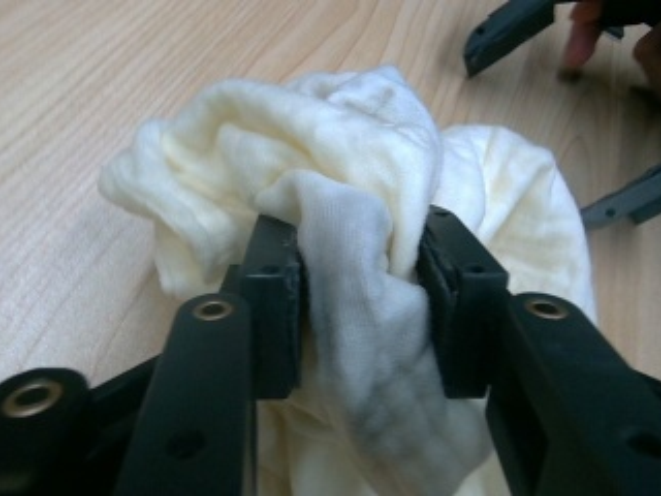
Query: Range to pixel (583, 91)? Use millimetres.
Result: 237 mm, roughly.
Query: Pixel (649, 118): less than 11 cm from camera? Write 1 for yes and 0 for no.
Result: 0
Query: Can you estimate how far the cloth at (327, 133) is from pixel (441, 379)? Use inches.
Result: Roughly 2.1 in.
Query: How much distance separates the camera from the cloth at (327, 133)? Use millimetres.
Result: Approximately 92 mm.
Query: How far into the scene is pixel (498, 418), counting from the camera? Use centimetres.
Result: Its depth is about 7.3 cm.
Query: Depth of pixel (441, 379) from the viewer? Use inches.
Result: About 3.4 in from the camera.
